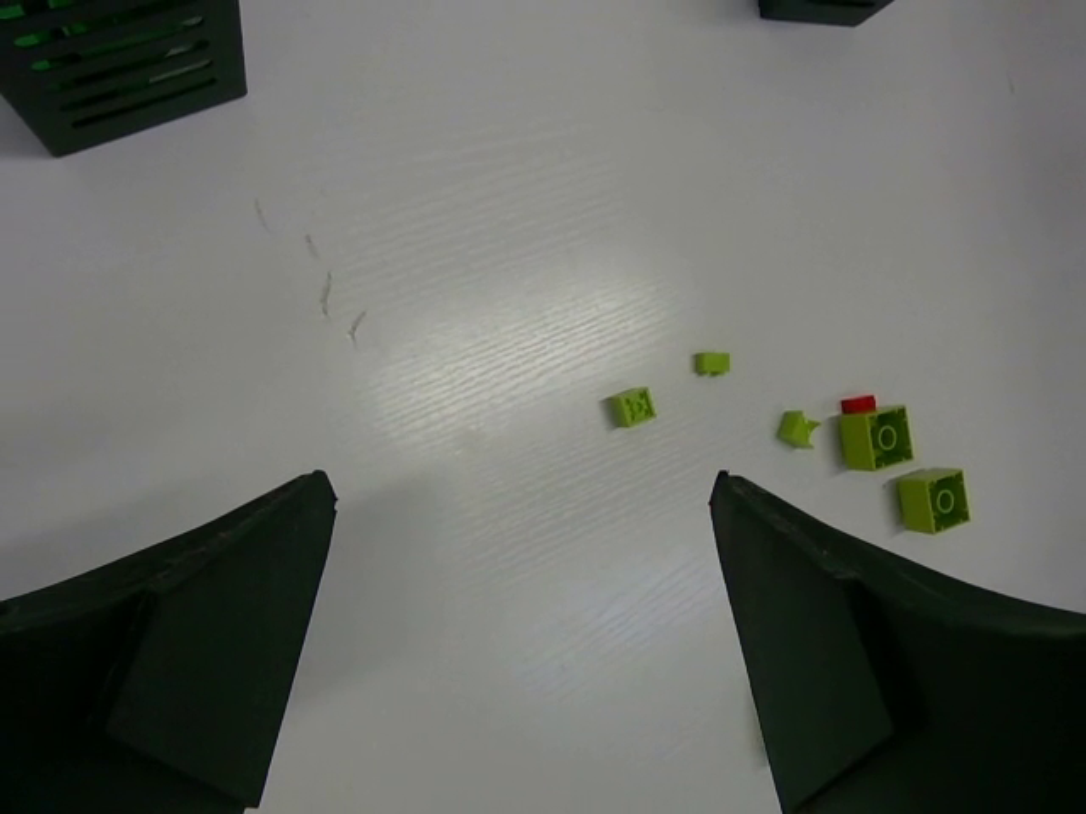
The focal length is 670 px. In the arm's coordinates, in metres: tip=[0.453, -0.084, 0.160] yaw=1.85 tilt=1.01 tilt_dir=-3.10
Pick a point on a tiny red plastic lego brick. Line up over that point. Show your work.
Tiny red plastic lego brick: at (866, 402)
Where the gripper would land: (412, 481)
Error right in the image ≈ 0.257 m
Error up in the image ≈ 0.041 m
Image right, in the arm's axes = (cos(yaw), sin(yaw)) = (cos(1.85), sin(1.85)) = (-0.276, 0.961)
Image up, in the arm's axes = (-sin(yaw), cos(yaw)) = (-0.961, -0.276)
Move = error right × image right + error up × image up = 0.257 × (-0.276, 0.961) + 0.041 × (-0.961, -0.276) = (-0.110, 0.236) m
New position = tip + move = (0.453, -0.084) + (-0.110, 0.236) = (0.343, 0.152) m
Distance to move = √((-0.110)² + 0.236²) = 0.260 m
Lined up already (within 0.02 m)? 0.260 ≥ 0.02, so no
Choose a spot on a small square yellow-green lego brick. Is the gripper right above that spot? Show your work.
Small square yellow-green lego brick: at (632, 407)
Where the gripper would land: (412, 481)
Error right in the image ≈ 0.102 m
Error up in the image ≈ 0.033 m
Image right, in the arm's axes = (cos(yaw), sin(yaw)) = (cos(1.85), sin(1.85)) = (-0.276, 0.961)
Image up, in the arm's axes = (-sin(yaw), cos(yaw)) = (-0.961, -0.276)
Move = error right × image right + error up × image up = 0.102 × (-0.276, 0.961) + 0.033 × (-0.961, -0.276) = (-0.060, 0.089) m
New position = tip + move = (0.453, -0.084) + (-0.060, 0.089) = (0.393, 0.005) m
Distance to move = √((-0.060)² + 0.089²) = 0.107 m
Lined up (within 0.02 m)? 0.107 ≥ 0.02, so no
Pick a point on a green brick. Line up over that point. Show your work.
Green brick: at (934, 496)
Where the gripper would land: (412, 481)
Error right in the image ≈ 0.297 m
Error up in the image ≈ -0.013 m
Image right, in the arm's axes = (cos(yaw), sin(yaw)) = (cos(1.85), sin(1.85)) = (-0.276, 0.961)
Image up, in the arm's axes = (-sin(yaw), cos(yaw)) = (-0.961, -0.276)
Move = error right × image right + error up × image up = 0.297 × (-0.276, 0.961) + (-0.013) × (-0.961, -0.276) = (-0.069, 0.289) m
New position = tip + move = (0.453, -0.084) + (-0.069, 0.289) = (0.384, 0.205) m
Distance to move = √((-0.069)² + 0.289²) = 0.297 m
Lined up already (within 0.02 m)? 0.297 ≥ 0.02, so no
